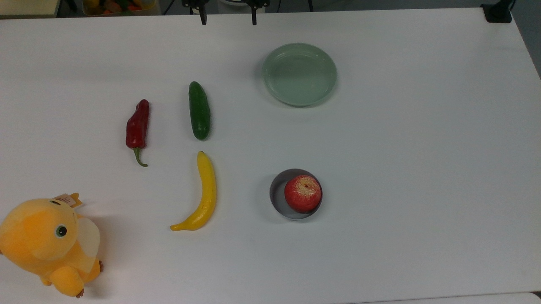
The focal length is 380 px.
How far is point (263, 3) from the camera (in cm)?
64.7
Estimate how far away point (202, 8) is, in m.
0.667
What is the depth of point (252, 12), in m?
0.666
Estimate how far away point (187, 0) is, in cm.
64.3
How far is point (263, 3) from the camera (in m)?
0.647
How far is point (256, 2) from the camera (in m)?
0.652
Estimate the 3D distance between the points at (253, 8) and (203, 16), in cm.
9.6
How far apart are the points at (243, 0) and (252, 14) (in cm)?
4.0
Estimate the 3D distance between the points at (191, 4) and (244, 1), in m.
0.096
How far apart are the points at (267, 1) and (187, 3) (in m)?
0.138
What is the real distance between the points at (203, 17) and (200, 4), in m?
0.036
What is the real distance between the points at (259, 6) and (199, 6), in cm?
10.5
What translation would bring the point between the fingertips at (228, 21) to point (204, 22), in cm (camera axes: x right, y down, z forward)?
-4.4, 0.6, -1.0
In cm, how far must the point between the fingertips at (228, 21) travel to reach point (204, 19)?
4.5
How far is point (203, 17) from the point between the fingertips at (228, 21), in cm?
4.6
